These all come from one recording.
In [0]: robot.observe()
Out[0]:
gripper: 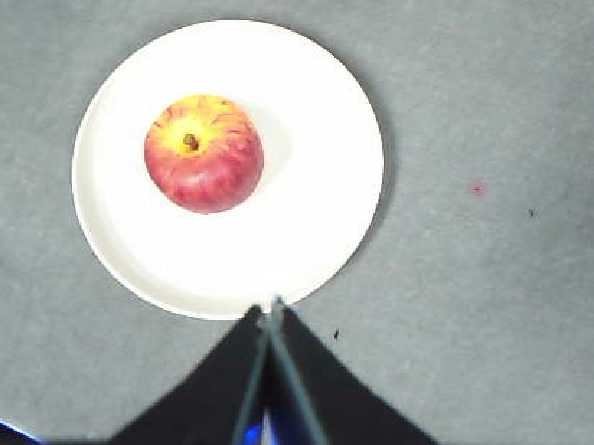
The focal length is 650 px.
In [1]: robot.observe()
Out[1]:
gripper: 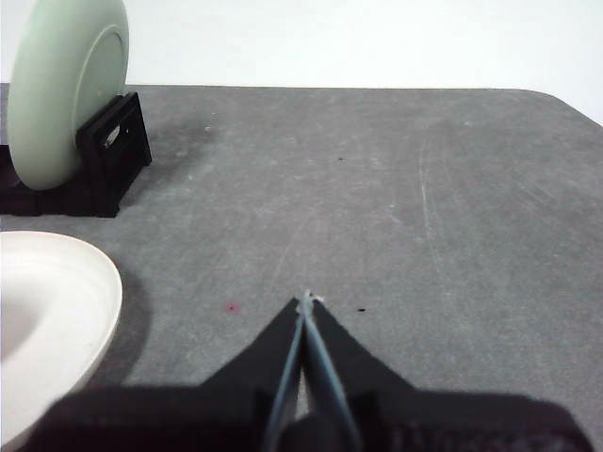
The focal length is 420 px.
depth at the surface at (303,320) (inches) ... 4.3
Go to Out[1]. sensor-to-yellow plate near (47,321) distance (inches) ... 10.9
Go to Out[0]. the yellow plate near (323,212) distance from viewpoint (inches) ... 17.1
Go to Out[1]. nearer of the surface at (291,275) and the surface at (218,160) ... surface at (291,275)
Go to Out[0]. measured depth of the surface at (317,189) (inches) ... 17.2
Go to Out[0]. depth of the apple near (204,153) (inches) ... 15.0
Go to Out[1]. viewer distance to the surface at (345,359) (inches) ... 3.5
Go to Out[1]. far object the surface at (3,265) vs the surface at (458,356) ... surface at (3,265)
